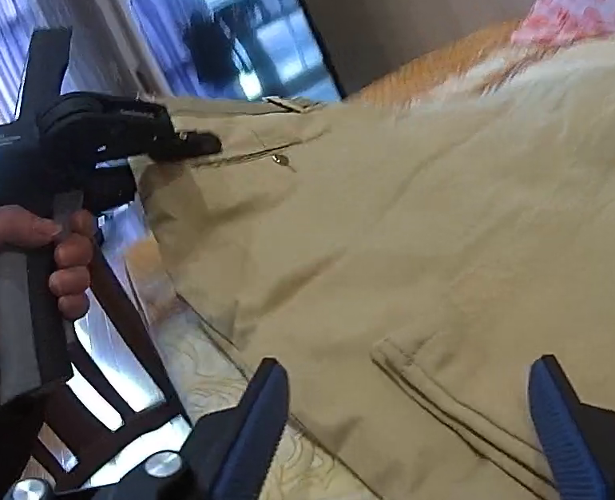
Q1. Give the pixel coordinates of a small button.
A1. (x=279, y=160)

Q2. Check if the pants at pixel (x=613, y=237) is closer to camera than the spot at pixel (x=490, y=193). Write 1 for yes and 0 for no.
A2. 1

Q3. Is the spot at pixel (x=449, y=375) more in the foreground than the spot at pixel (x=106, y=494)? Write 1 for yes and 0 for no.
A3. 0

